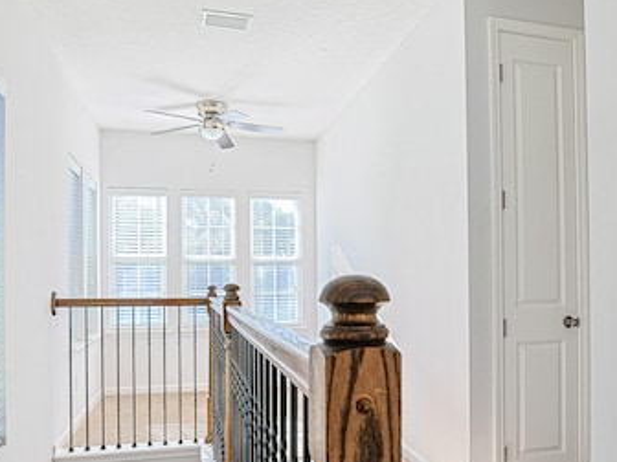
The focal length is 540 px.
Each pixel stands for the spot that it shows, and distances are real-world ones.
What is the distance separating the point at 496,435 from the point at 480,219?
1095 millimetres

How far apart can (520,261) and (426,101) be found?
1140 mm

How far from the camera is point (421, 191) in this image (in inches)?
131

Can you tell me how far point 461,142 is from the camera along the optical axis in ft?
9.17

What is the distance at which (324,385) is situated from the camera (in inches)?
25.0

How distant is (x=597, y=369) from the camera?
1.68 metres

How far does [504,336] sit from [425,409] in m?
0.79

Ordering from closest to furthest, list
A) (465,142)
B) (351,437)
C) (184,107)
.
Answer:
(351,437) → (465,142) → (184,107)

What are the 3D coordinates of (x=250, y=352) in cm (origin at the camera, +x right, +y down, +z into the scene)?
(-15, 34, 146)

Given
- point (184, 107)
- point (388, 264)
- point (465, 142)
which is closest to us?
point (465, 142)

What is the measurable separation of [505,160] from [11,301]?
2.67 m

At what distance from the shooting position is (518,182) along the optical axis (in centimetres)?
276

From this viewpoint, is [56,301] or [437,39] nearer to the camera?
[437,39]

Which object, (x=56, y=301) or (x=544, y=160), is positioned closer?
(x=544, y=160)

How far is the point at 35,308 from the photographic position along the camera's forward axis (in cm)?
336

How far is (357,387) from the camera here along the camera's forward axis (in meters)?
0.63

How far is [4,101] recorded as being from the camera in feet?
9.66

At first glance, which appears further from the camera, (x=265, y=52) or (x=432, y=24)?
(x=265, y=52)

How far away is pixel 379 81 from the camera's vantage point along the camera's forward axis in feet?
13.7

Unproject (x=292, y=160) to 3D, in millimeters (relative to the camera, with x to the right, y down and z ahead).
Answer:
(-156, -775, 6313)

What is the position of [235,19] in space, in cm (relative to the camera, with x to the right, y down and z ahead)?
(-43, -127, 350)

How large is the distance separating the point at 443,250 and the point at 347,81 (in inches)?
80.3

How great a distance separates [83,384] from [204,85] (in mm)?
2700
